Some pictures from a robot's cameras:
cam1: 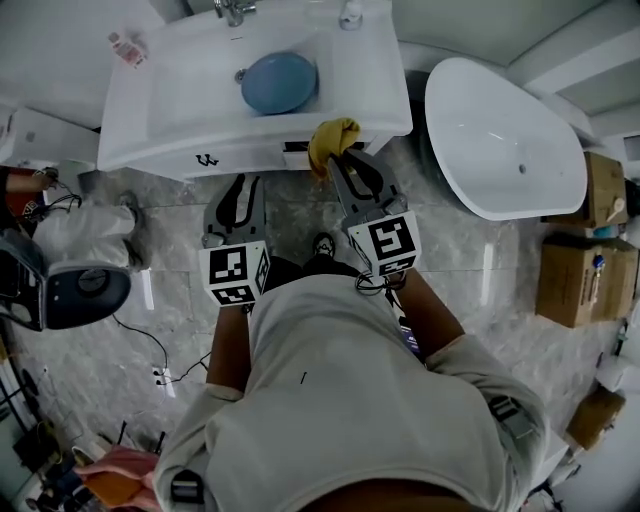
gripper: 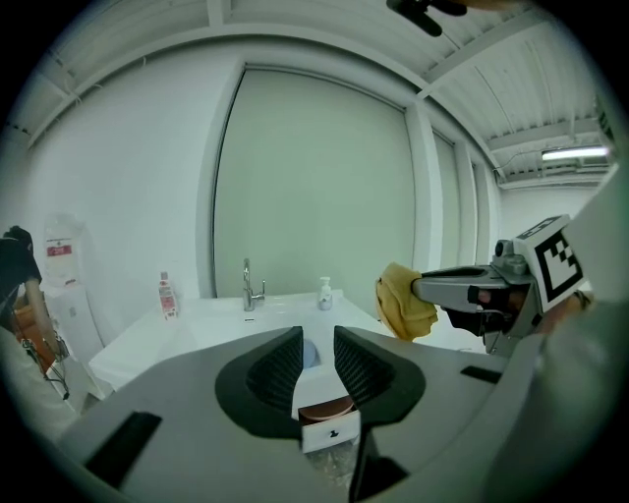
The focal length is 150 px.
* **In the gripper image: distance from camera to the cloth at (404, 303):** 16.0 cm.
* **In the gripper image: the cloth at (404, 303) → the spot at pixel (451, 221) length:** 203.7 cm.
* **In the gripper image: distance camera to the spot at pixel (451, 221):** 142.7 cm.
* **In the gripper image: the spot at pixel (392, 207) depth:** 112.2 cm.
